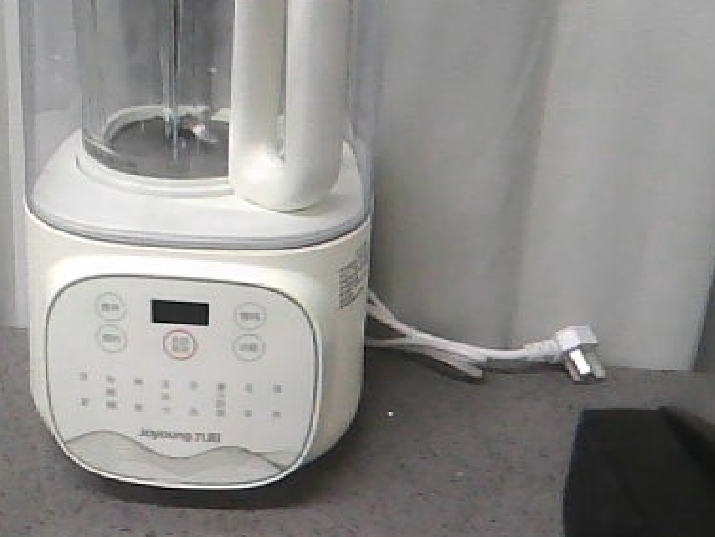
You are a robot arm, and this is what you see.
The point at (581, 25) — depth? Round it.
25 inches
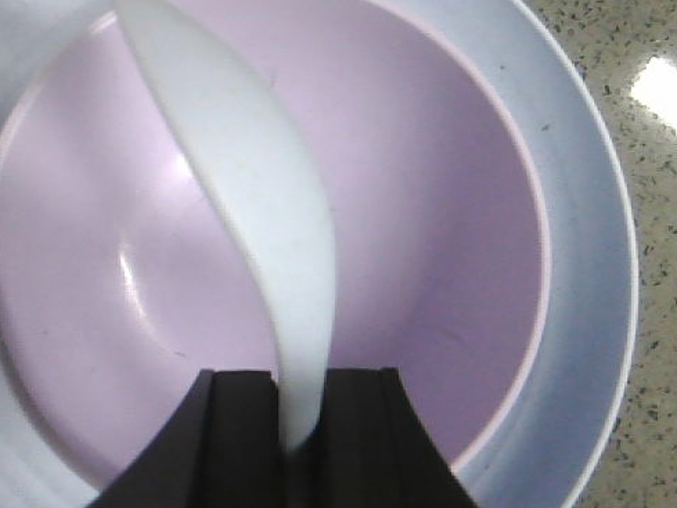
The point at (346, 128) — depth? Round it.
8 inches
